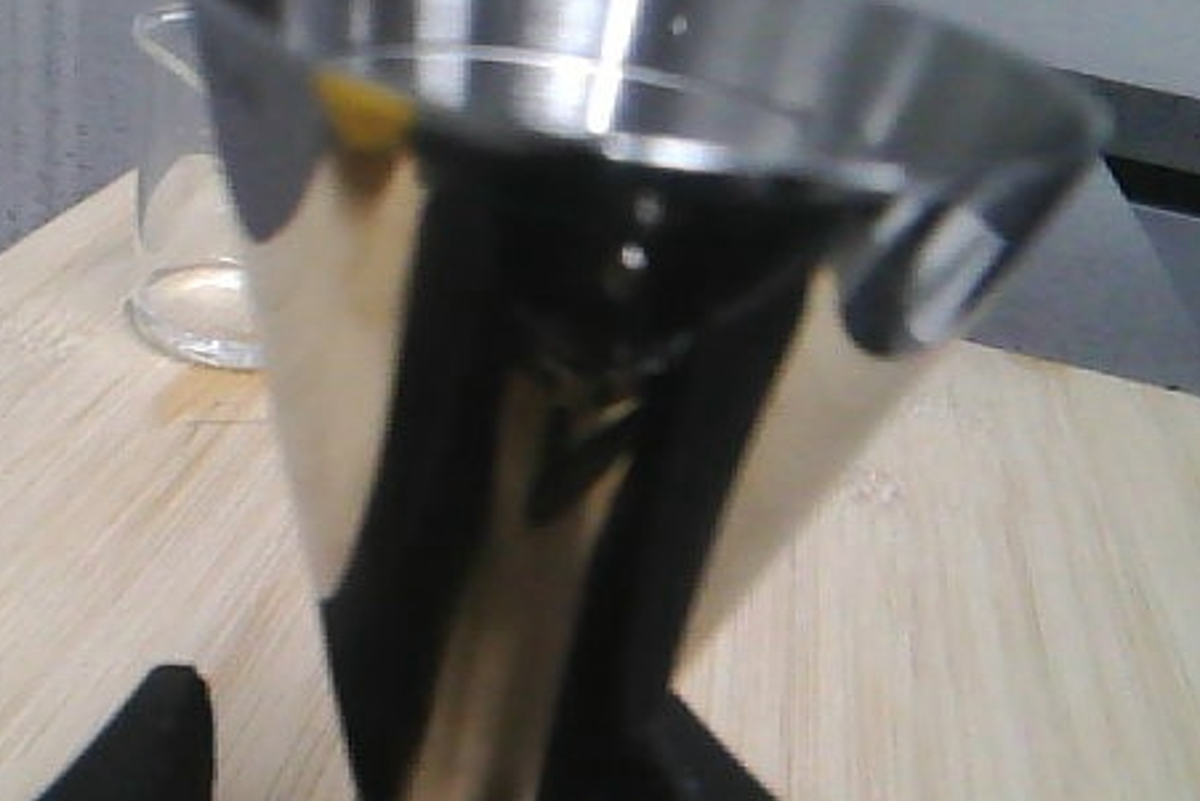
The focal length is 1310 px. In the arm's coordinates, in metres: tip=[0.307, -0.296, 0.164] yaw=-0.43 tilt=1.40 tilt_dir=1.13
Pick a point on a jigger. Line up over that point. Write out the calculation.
Jigger: at (621, 280)
Spot straight below the gripper: (404, 758)
Error right in the image ~ 0.002 m
Error up in the image ~ -0.034 m, ignoring height (the point only appears above the landing spot because of the viewpoint)
Image right, in the arm's axes = (cos(yaw), sin(yaw)) = (cos(-0.43), sin(-0.43)) = (0.909, -0.417)
Image up, in the arm's axes = (-sin(yaw), cos(yaw)) = (0.417, 0.909)
Move = error right * image right + error up * image up = 0.002 * (0.909, -0.417) + (-0.034) * (0.417, 0.909) = (-0.012, -0.032) m
Goal = tip + move = (0.307, -0.296) + (-0.012, -0.032) = (0.295, -0.328) m
Length of the move = sqrt((-0.012)**2 + (-0.032)**2) = 0.034 m
Already lined up (within 0.02 m)? 0.034 >= 0.02, so no
